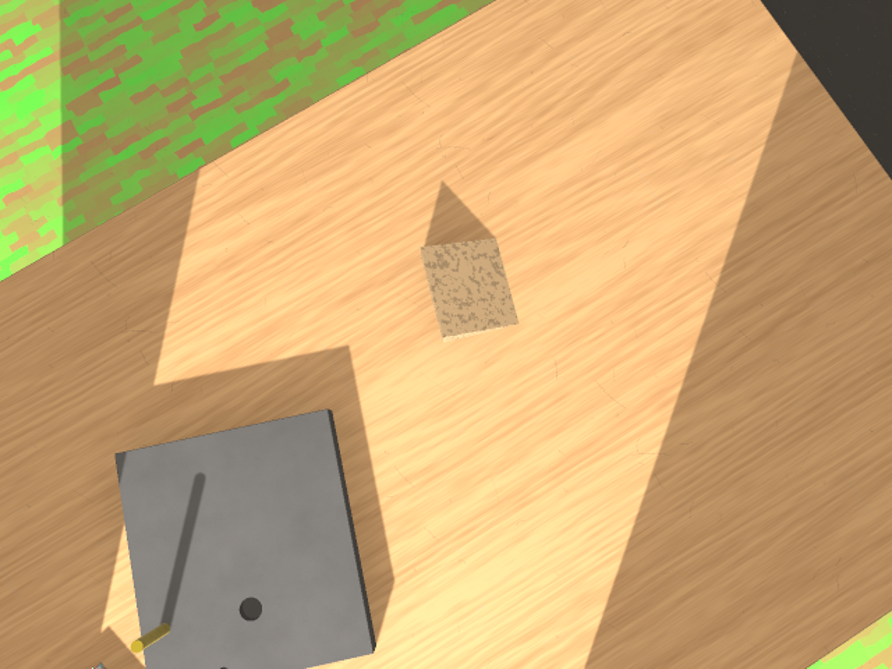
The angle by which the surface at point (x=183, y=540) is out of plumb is 90°.
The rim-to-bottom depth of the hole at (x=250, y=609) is 1.0 cm.
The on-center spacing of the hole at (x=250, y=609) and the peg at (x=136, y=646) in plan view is 6.3 cm.
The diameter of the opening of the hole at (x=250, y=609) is 1.7 cm.
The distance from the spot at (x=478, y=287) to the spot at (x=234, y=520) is 25.6 cm.
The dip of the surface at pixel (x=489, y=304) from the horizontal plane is 25°.
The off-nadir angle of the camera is 9°.
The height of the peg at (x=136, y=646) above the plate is 5.3 cm.
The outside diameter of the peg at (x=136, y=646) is 0.8 cm.
